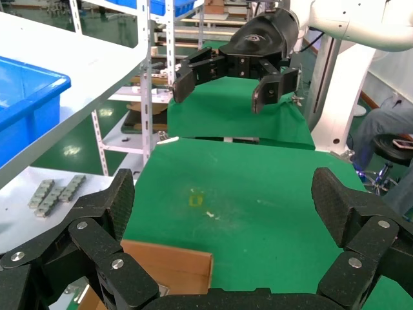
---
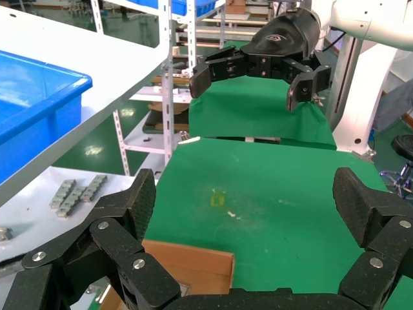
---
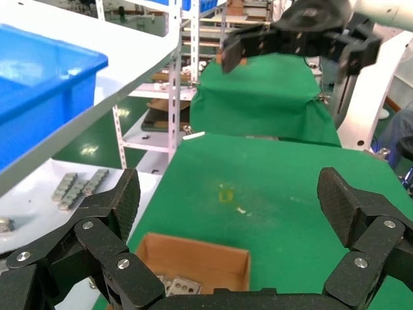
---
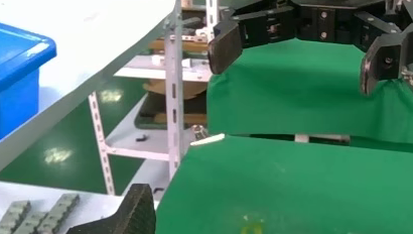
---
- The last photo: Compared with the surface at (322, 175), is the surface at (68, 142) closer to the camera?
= nope
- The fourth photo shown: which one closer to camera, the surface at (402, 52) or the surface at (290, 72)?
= surface at (402, 52)
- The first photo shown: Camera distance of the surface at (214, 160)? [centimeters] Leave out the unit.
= 88.0
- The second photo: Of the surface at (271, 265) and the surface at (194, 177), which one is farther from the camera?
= surface at (194, 177)
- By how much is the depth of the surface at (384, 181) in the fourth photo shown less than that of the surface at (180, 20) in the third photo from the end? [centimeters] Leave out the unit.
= 50.6
